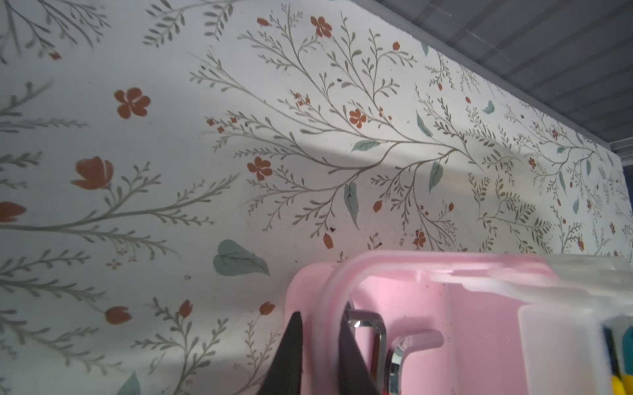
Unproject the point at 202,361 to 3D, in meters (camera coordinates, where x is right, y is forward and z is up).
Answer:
(-0.059, 0.114, -0.079)

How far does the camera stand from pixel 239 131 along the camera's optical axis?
14.1 cm

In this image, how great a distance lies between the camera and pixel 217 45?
0.14 metres

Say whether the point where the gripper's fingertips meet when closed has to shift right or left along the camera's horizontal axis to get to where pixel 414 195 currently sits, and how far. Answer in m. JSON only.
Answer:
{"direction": "right", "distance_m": 0.085}

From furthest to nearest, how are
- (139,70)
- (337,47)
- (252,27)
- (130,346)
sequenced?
(337,47) > (252,27) > (139,70) > (130,346)

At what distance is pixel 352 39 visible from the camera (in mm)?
193

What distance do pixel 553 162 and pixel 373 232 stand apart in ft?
1.05

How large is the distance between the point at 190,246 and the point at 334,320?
8.7 cm

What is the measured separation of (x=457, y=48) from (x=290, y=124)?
0.908 feet

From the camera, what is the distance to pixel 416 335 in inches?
6.00

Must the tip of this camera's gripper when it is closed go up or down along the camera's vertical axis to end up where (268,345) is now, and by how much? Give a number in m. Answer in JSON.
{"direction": "down", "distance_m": 0.029}

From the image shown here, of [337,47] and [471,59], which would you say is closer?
[337,47]

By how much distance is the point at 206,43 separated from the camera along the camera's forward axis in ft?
0.47

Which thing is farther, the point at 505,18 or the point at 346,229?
the point at 505,18

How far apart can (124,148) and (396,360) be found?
196 mm

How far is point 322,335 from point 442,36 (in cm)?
34.4

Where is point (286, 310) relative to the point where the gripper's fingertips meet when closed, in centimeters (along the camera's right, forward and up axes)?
(-1.7, 3.6, -1.1)

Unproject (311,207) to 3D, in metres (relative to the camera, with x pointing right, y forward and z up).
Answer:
(-0.004, 0.152, -0.006)

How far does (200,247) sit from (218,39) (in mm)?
125

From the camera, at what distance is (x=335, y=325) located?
0.08 meters

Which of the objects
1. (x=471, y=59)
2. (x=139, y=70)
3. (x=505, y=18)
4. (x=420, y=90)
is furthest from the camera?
(x=471, y=59)

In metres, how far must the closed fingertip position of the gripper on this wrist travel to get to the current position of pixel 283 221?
0.06

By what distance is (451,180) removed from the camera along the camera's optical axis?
0.21m

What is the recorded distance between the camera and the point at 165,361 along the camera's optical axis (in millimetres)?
108

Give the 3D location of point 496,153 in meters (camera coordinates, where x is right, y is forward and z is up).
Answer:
(0.205, 0.253, 0.047)

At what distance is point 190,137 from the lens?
0.13 metres

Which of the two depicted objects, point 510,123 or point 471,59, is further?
point 471,59
